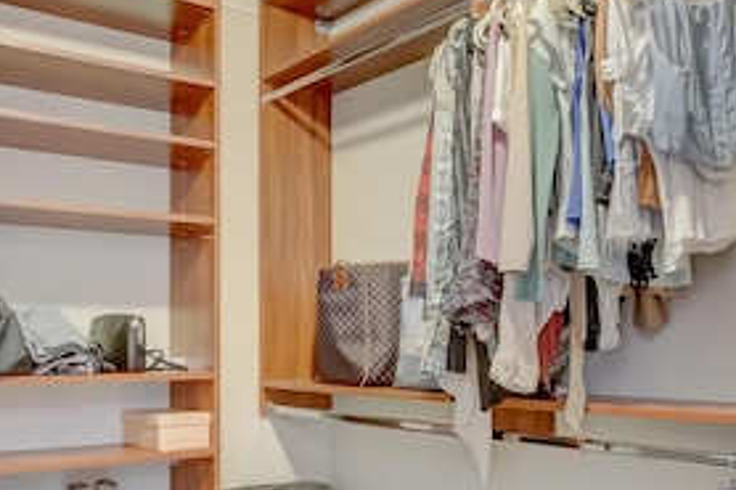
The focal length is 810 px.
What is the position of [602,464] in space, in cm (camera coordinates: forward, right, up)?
(201, 58, -55)

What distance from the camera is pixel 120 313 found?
7.77 ft

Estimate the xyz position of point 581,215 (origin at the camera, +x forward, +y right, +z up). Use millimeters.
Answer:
(1616, 402, 47)

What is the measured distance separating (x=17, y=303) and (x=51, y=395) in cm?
29

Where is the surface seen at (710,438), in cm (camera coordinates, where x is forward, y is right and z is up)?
(184, 76, -44)

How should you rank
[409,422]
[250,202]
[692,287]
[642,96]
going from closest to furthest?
[642,96], [692,287], [409,422], [250,202]

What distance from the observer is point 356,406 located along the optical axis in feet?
8.99

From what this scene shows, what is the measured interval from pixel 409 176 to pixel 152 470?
1233 millimetres

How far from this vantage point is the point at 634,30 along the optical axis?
5.25 ft

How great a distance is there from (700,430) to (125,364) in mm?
1452

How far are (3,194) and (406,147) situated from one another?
1227 millimetres

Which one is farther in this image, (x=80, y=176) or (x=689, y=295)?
(x=80, y=176)

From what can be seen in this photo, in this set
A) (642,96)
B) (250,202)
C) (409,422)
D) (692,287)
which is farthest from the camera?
(250,202)

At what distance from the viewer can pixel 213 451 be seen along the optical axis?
2237 millimetres

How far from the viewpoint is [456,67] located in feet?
6.24

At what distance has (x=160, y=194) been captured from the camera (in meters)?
2.56

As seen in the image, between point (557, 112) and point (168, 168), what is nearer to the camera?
point (557, 112)

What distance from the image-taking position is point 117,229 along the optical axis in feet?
7.91

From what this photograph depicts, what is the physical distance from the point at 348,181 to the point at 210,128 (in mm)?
631

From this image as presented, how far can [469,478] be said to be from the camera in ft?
7.64

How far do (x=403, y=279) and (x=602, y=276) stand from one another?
0.70m

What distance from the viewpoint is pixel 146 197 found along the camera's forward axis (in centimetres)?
253
